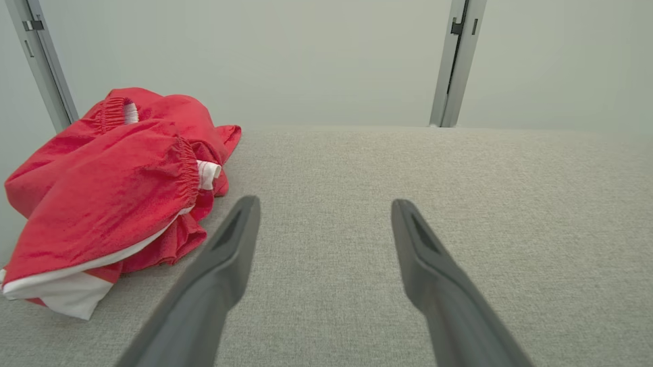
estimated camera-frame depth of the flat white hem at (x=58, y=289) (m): 0.193
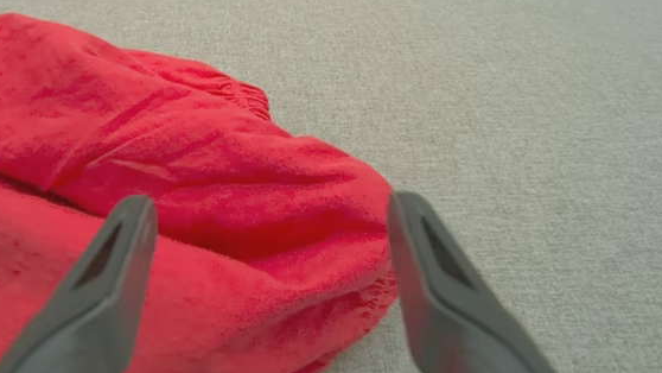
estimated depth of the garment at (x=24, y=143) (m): 0.186
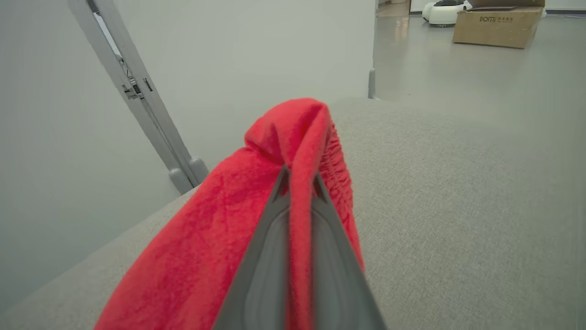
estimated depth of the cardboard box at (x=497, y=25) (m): 2.147
